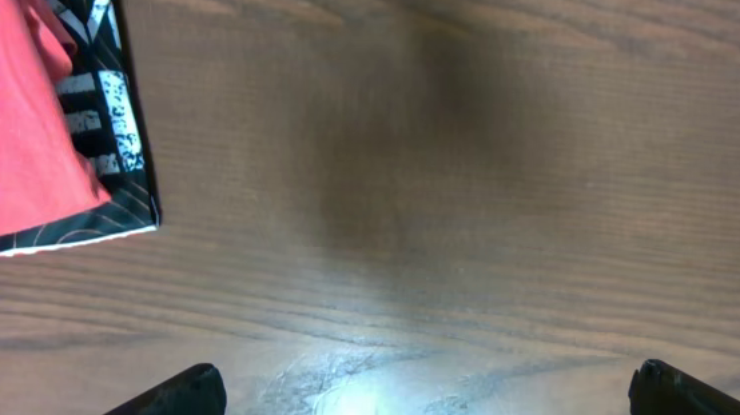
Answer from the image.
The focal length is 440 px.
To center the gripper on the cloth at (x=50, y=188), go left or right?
left

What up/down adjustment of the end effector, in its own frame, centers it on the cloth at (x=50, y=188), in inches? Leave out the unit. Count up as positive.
0.2

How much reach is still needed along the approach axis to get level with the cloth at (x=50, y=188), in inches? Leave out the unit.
4.3

